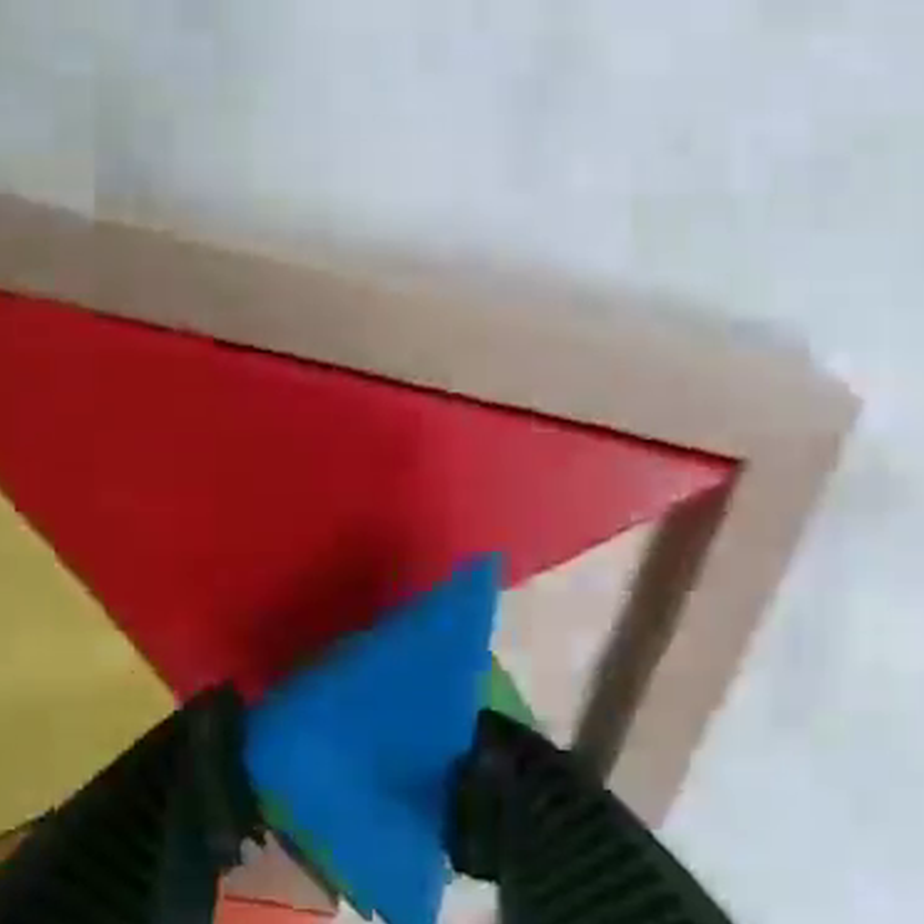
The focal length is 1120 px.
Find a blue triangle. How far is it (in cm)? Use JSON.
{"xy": [358, 741], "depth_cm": 11.6}
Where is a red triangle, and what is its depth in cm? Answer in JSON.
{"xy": [249, 502], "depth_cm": 11.8}
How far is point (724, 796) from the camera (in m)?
0.152
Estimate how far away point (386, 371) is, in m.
0.111
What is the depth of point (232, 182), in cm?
11.0
